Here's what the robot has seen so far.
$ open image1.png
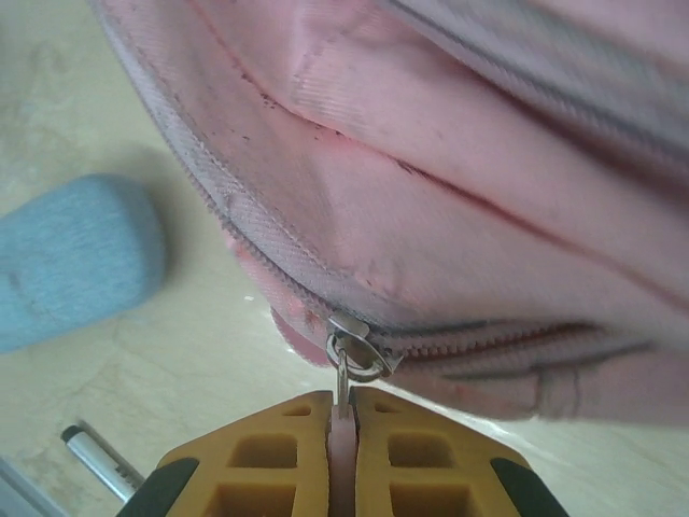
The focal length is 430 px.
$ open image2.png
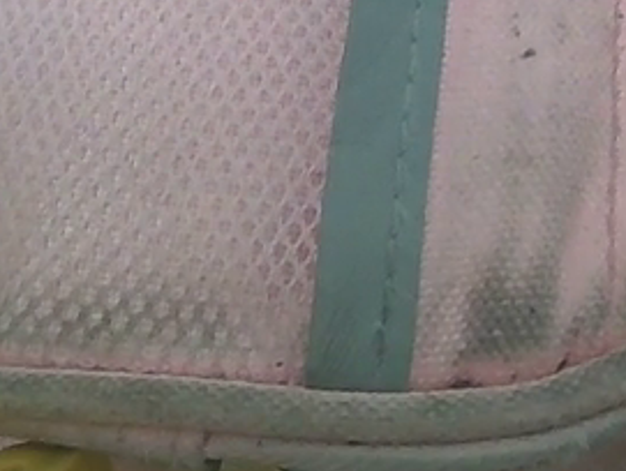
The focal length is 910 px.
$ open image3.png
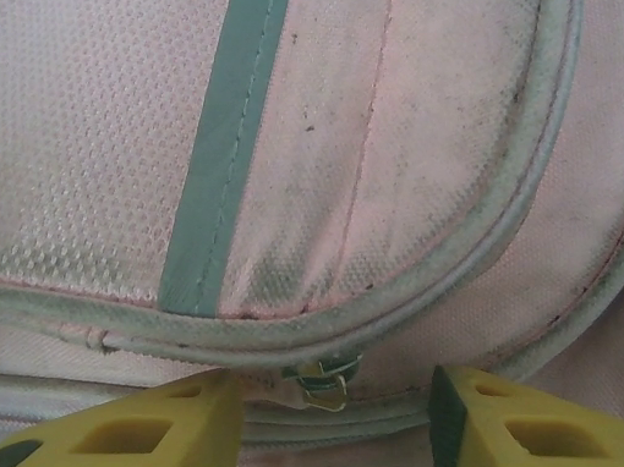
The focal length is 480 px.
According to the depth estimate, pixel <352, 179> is 0.08 m from the camera.
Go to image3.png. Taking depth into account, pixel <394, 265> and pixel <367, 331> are 0.01 m apart.
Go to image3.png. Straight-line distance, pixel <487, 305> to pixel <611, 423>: 0.03 m.
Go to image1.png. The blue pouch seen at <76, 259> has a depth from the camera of 0.17 m.
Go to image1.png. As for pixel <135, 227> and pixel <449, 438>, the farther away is pixel <135, 227>.
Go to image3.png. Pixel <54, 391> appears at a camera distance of 0.10 m.
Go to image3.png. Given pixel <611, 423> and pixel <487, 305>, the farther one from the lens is pixel <487, 305>.
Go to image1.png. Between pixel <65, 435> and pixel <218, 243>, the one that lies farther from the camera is pixel <65, 435>.
